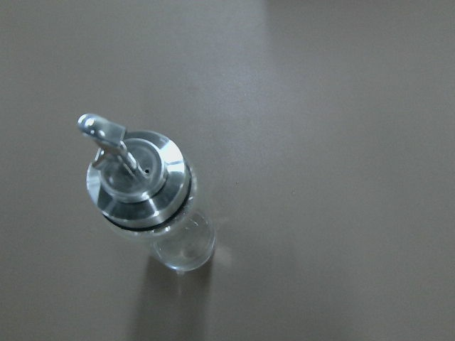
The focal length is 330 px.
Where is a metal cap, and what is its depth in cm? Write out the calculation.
Location: (138, 173)
Opposite edges: (89, 165), (187, 193)
Span in the image = sqrt((187 - 89)**2 + (193 - 165)**2) = 102 px
Actual span ~ 5.2 cm
Distance from the camera = focal length * actual span / span in the image = 330 * 5.2 / 102 = 16.8 cm
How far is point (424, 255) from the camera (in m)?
0.311
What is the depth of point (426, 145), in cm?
35.4
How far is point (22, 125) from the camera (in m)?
0.367
